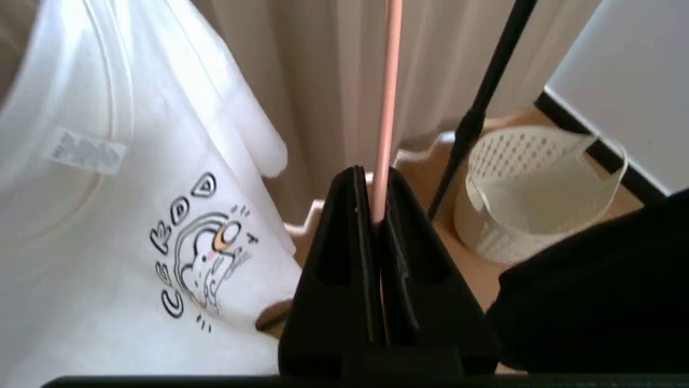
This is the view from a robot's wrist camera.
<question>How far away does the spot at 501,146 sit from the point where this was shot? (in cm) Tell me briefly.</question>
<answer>Close to 117.0 centimeters.</answer>
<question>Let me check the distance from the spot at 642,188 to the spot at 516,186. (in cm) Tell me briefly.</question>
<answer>Somewhere around 47.3 centimeters.</answer>
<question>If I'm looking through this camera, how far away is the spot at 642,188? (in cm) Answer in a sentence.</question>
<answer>That's 129.9 centimeters.</answer>
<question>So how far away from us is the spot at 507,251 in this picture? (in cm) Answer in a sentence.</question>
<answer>I'd estimate 107.4 centimeters.</answer>
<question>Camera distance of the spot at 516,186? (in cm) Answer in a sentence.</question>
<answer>It's roughly 129.8 centimeters from the lens.</answer>
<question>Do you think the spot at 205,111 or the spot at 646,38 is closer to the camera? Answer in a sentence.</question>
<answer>The spot at 205,111 is closest.</answer>
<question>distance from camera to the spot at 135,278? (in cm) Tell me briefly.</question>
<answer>Around 32.1 centimeters.</answer>
